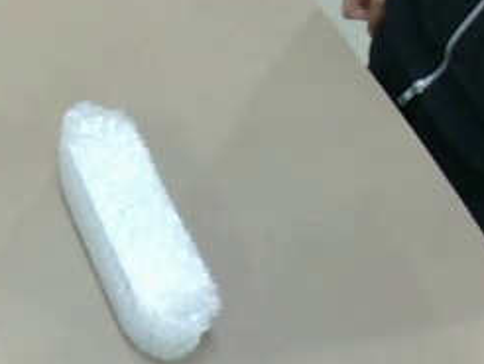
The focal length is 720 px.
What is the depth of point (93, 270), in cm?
51.0
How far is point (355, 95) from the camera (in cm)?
60.6
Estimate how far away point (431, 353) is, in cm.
51.5
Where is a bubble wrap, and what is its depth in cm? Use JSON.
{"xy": [158, 284], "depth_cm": 42.9}
